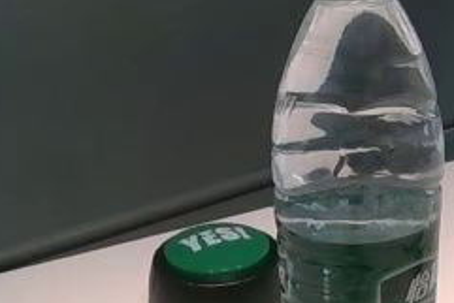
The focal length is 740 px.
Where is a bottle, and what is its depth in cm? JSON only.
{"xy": [356, 213], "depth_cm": 25.6}
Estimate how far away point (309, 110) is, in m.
0.253
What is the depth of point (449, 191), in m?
0.599
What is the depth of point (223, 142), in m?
1.141
